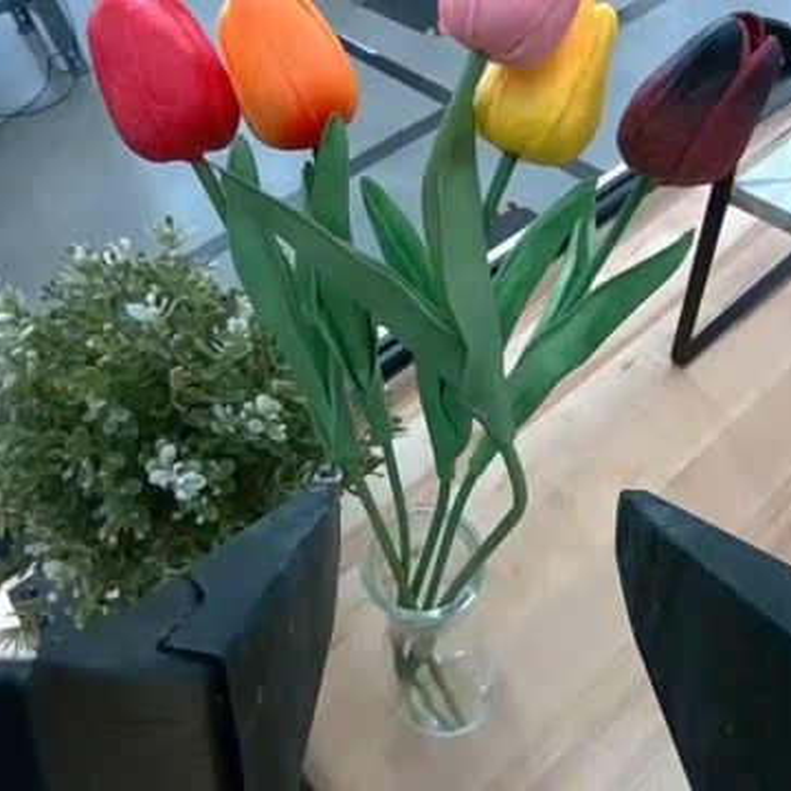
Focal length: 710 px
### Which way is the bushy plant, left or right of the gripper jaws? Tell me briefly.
That's left.

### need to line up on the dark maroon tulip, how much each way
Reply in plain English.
5.8 cm to the right and 6.2 cm up in the end effector's frame.

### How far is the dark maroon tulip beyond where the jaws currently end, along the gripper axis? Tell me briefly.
10.0 cm from the fingertips.

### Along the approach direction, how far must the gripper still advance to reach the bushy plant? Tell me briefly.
Around 15.2 cm to go.

